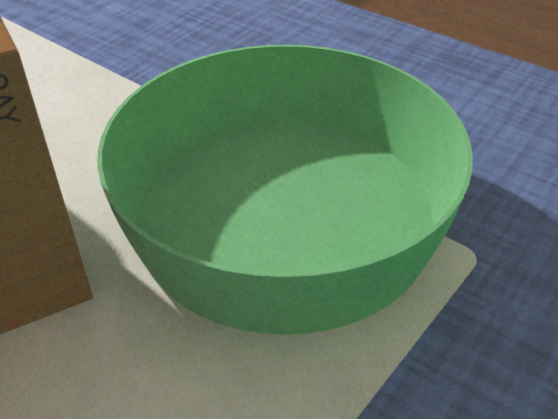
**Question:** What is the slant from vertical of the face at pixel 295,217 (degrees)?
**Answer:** 90

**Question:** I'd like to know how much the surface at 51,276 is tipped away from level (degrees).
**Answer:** 90

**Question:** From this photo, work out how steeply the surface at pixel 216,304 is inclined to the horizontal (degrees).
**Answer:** 77

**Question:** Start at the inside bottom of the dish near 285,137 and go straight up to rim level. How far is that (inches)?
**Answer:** 1.5

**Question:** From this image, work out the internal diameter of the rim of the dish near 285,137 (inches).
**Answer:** 5.7

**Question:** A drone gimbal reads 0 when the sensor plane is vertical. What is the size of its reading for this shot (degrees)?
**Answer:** 43

